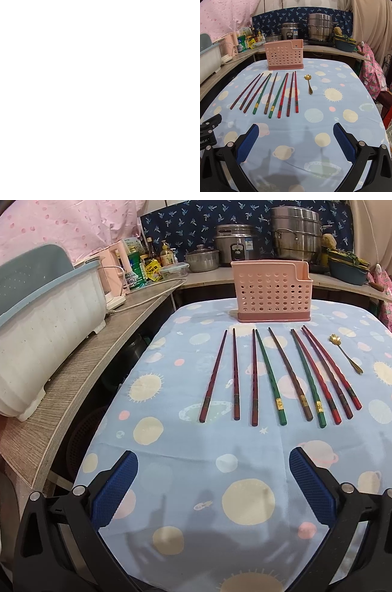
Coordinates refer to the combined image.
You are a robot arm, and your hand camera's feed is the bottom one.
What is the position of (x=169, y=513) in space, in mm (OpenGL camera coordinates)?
(-31, -127, -170)

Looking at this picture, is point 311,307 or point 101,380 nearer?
point 311,307

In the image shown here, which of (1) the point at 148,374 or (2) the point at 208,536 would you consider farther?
(1) the point at 148,374

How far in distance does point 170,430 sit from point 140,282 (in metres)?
0.833

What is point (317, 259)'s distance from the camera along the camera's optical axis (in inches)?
23.75

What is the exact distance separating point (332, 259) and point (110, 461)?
3.632 ft

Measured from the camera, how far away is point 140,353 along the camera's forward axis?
631 mm

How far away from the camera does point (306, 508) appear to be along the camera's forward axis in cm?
13.8

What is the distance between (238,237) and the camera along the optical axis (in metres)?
0.672

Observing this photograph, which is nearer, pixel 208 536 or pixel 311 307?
pixel 208 536

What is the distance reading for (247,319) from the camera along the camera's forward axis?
0.403 m

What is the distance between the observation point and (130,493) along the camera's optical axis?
19.4 cm

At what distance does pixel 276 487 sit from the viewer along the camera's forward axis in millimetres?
164

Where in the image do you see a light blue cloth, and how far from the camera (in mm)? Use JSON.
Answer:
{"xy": [180, 447], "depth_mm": 226}

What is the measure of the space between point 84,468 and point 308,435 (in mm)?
316

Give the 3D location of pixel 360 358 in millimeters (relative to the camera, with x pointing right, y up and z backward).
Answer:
(313, 73, -247)

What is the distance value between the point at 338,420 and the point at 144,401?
0.289 m

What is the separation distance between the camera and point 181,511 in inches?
6.70
